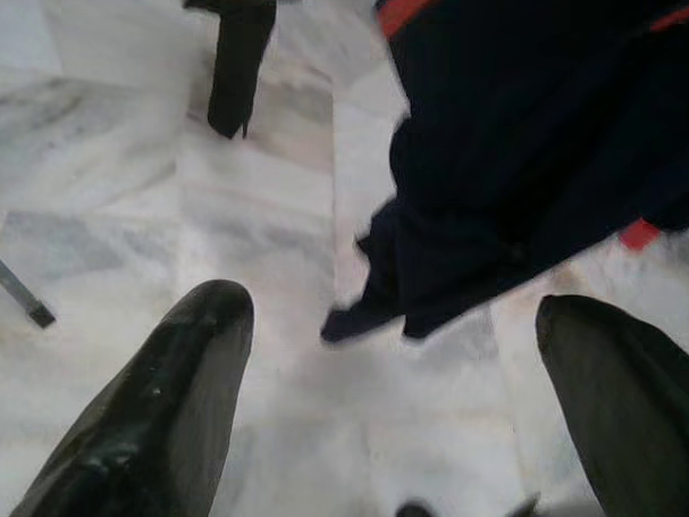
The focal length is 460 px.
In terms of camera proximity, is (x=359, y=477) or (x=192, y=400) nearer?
(x=192, y=400)

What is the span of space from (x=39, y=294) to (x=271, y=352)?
363mm

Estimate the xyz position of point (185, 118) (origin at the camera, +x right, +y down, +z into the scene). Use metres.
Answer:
(-0.318, -0.278, 0.925)

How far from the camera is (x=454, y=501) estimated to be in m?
0.716

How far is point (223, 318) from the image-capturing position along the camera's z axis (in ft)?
0.259

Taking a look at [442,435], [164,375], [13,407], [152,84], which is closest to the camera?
[164,375]

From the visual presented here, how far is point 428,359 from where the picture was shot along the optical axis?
0.826 meters

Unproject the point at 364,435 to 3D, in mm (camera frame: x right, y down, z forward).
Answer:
(32, 283, 728)

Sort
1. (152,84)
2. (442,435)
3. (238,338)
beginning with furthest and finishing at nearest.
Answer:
1. (152,84)
2. (442,435)
3. (238,338)

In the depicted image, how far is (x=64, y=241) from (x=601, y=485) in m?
0.852

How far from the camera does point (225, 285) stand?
0.307ft

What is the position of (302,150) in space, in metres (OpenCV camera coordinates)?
(-0.088, -0.224, 0.966)

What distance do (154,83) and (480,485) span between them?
0.973 meters

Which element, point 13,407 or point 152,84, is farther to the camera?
point 152,84

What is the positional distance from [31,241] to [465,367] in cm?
76.8

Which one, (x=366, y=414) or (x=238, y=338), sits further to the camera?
(x=366, y=414)

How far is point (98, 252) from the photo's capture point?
2.507 ft

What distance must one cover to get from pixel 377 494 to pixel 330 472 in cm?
7.9

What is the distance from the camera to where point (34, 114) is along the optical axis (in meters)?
0.858

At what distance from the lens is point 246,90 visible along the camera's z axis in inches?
32.26

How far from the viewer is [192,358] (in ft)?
0.219

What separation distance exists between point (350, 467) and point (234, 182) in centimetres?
54.8

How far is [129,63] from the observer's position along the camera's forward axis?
953mm
